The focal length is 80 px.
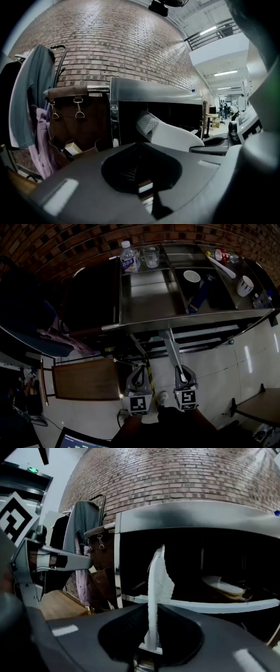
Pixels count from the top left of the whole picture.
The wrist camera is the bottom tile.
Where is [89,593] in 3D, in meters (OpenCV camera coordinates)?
(-0.380, 0.238, 0.556)

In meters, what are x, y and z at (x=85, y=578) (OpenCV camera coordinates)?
(-0.392, 0.128, 0.554)

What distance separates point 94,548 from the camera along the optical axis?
401 millimetres

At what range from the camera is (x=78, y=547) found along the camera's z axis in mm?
568

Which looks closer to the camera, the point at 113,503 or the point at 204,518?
the point at 204,518

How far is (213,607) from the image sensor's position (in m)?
0.173

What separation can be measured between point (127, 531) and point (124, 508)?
71.8 centimetres

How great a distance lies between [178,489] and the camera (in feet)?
1.883

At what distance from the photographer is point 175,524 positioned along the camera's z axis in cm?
19.1

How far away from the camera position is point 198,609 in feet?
0.639

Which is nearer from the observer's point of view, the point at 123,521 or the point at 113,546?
the point at 123,521

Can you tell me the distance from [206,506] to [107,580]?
1.338ft

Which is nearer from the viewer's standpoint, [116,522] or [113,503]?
[116,522]

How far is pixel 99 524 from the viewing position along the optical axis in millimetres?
655

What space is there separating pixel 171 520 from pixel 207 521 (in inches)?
3.67

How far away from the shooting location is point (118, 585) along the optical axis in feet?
0.978

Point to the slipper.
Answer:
(154, 586)

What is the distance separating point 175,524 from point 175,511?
38 millimetres
